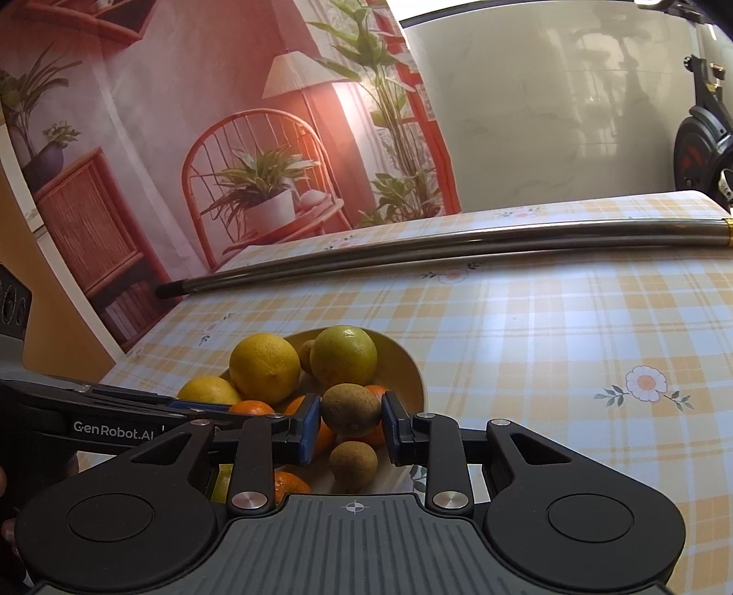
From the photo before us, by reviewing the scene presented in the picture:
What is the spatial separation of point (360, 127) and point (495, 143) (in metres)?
0.59

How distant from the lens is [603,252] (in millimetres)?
263

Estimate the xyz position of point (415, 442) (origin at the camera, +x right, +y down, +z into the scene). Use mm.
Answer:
(18, 35, 92)

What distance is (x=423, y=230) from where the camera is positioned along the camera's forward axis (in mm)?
456

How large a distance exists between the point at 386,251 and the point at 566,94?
1190 millimetres

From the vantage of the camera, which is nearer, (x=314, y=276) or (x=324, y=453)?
(x=324, y=453)

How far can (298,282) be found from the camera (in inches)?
18.00

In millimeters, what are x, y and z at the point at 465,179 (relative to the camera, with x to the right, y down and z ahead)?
(463, -576, 1258)

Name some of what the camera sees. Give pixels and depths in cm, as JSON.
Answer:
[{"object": "small brown fruit", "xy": [351, 410], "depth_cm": 13.1}, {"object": "printed backdrop", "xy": [257, 137], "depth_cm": 76.1}, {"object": "plate", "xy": [412, 375], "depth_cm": 20.8}]

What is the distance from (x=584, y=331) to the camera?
0.21 metres

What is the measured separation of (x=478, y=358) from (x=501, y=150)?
1240mm

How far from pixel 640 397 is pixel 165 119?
93.2cm

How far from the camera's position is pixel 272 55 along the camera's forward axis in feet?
2.27

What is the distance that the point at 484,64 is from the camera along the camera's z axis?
3.083 ft

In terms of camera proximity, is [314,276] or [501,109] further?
[501,109]

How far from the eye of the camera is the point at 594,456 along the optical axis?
13.6 centimetres

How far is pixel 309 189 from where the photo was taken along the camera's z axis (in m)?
0.88

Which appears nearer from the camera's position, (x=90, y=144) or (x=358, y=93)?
(x=90, y=144)
